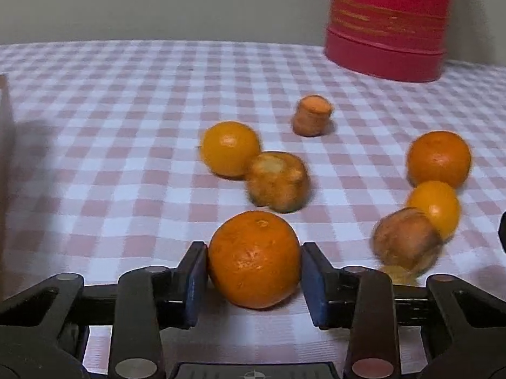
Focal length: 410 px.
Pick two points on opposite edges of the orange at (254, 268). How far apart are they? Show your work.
Physical span: about 3.8 cm
Edges: (254, 210), (254, 309)
Apparent span = 309 - 210 = 99 px
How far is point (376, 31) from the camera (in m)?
0.413
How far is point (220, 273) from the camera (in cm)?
14.1
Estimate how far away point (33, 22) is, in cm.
51.1
